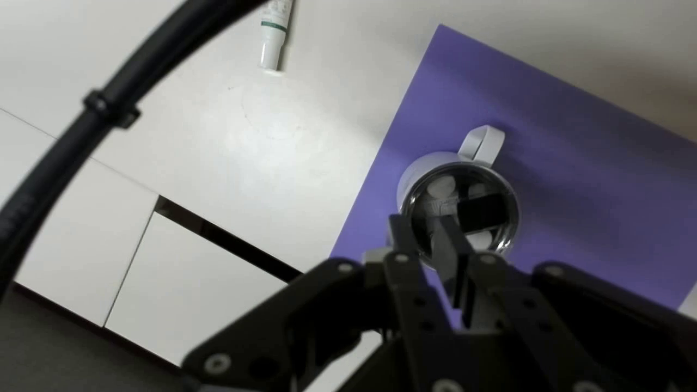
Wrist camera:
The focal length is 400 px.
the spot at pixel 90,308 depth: 45 centimeters
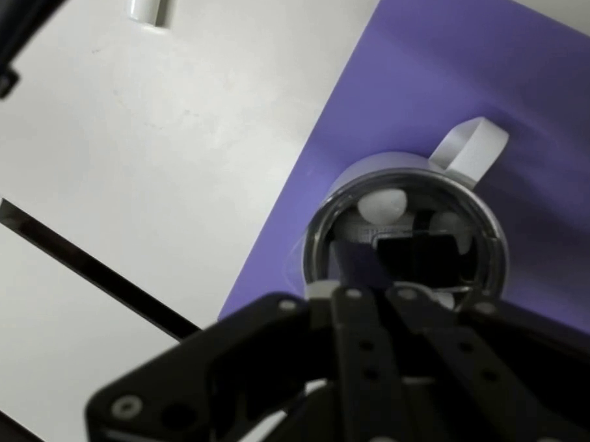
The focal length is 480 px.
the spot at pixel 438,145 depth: 29 centimeters
